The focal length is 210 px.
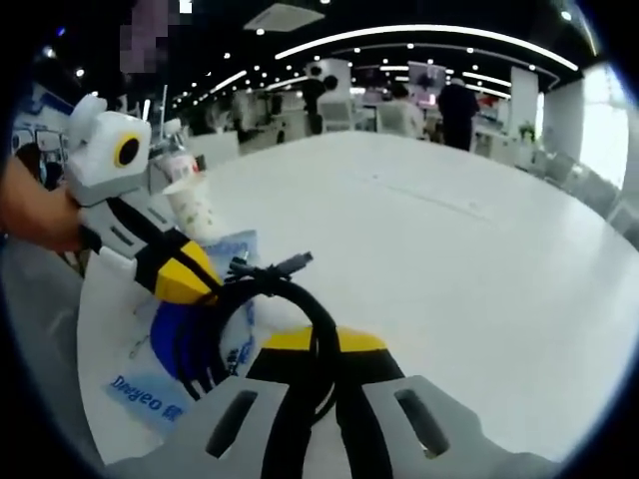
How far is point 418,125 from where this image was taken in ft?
6.847

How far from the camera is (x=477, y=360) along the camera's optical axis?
0.354 feet

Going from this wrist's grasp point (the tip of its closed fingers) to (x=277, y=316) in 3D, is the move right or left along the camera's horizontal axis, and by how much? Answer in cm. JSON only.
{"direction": "left", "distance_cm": 5.0}

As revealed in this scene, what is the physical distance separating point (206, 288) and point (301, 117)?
4545 millimetres

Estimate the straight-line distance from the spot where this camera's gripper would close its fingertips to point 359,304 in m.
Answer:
0.047

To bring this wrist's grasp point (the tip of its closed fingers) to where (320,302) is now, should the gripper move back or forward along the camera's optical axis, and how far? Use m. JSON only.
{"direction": "forward", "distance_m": 0.048}

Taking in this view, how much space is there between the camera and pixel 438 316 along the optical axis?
149 millimetres

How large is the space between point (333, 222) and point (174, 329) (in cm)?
22.6

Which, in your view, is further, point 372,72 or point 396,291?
point 372,72

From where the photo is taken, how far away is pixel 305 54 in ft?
12.667

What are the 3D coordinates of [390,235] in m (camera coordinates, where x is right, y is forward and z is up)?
(0.082, 0.249, 0.000)

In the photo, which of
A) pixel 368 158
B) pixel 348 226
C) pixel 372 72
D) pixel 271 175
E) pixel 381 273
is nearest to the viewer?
pixel 381 273

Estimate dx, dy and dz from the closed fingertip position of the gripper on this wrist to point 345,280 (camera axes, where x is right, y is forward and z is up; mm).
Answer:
(10, 67, 13)

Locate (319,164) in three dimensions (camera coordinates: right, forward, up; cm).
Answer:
(-1.1, 51.6, 18.0)

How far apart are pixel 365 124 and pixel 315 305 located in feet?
11.558

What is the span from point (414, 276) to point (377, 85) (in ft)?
11.676

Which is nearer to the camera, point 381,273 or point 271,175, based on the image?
point 381,273

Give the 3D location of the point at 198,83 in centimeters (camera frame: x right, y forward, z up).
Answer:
(-294.2, 334.9, 357.5)

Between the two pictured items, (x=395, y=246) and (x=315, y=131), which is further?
(x=315, y=131)

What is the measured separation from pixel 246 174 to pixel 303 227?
0.319 meters

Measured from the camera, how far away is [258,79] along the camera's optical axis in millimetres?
3936

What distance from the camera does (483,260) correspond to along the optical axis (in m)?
0.194

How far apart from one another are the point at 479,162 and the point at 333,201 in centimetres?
61.5

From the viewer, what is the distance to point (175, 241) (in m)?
0.141

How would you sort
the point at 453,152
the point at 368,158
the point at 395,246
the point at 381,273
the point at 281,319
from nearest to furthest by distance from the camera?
1. the point at 281,319
2. the point at 381,273
3. the point at 395,246
4. the point at 368,158
5. the point at 453,152

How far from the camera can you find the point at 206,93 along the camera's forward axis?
11.720 ft

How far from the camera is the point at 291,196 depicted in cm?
36.0
